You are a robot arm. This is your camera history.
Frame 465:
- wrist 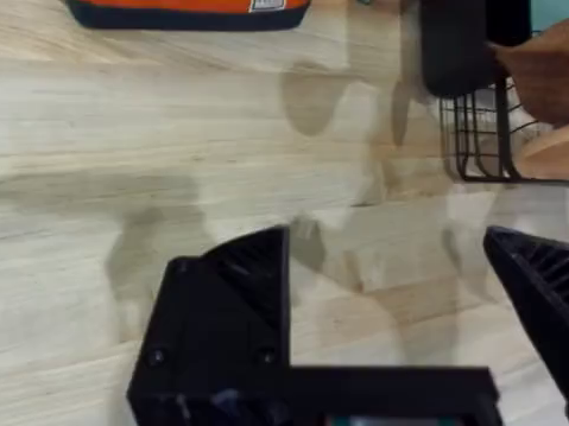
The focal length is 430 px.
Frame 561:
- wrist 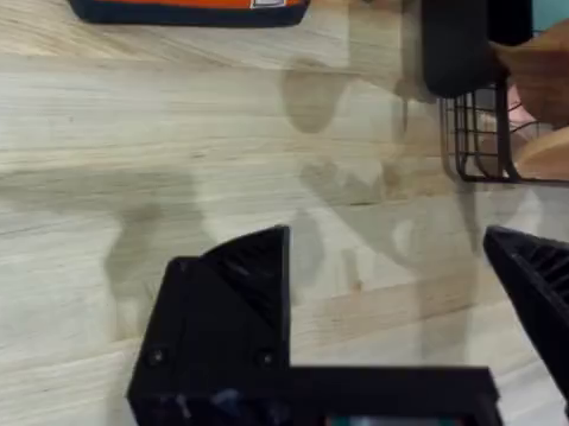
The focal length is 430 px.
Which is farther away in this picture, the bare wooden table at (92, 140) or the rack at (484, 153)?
the rack

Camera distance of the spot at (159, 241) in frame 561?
36.9 cm

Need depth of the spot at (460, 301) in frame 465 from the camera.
50.4 cm

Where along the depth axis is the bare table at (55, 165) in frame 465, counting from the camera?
34.2 cm

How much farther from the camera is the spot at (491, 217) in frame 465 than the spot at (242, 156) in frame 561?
12.9 cm

